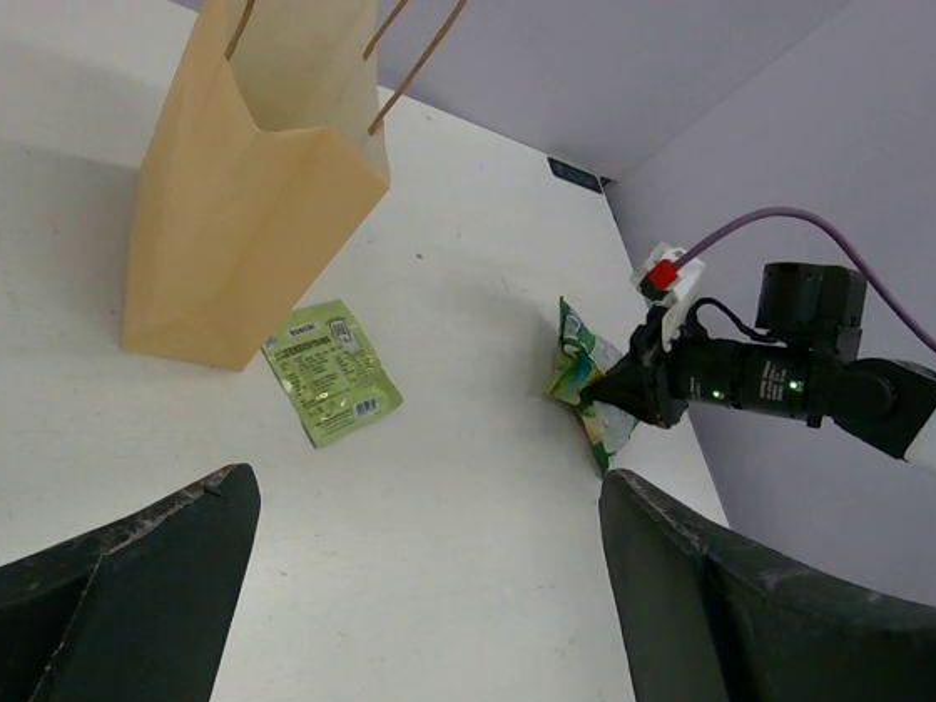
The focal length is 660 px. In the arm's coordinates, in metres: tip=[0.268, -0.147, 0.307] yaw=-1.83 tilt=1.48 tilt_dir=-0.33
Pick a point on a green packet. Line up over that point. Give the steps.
Green packet: at (321, 358)
Spot straight below the gripper: (97, 671)
Offset right in the image ≈ 0.092 m
Offset up in the image ≈ 0.237 m
Image right, in the arm's axes = (cos(yaw), sin(yaw)) = (cos(-1.83), sin(-1.83)) = (-0.256, -0.967)
Image up, in the arm's axes = (-sin(yaw), cos(yaw)) = (0.967, -0.256)
Move = offset right × image right + offset up × image up = 0.092 × (-0.256, -0.967) + 0.237 × (0.967, -0.256) = (0.206, -0.150) m
Target = tip + move = (0.268, -0.147) + (0.206, -0.150) = (0.474, -0.297) m
Distance to move = √(0.206² + (-0.150)²) = 0.255 m
Already lined up (within 0.02 m)? 0.255 ≥ 0.02, so no
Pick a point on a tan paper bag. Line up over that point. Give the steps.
Tan paper bag: at (266, 157)
Spot straight below the gripper: (97, 671)
Offset right in the image ≈ -0.029 m (as if seen from straight overhead; perspective puts the point's pixel right of the landing spot)
Offset up in the image ≈ 0.185 m
Image right, in the arm's axes = (cos(yaw), sin(yaw)) = (cos(-1.83), sin(-1.83)) = (-0.256, -0.967)
Image up, in the arm's axes = (-sin(yaw), cos(yaw)) = (0.967, -0.256)
Move = offset right × image right + offset up × image up = -0.029 × (-0.256, -0.967) + 0.185 × (0.967, -0.256) = (0.186, -0.019) m
Target = tip + move = (0.268, -0.147) + (0.186, -0.019) = (0.454, -0.166) m
Distance to move = √(0.186² + (-0.019)²) = 0.187 m
Already lined up (within 0.02 m)? 0.187 ≥ 0.02, so no
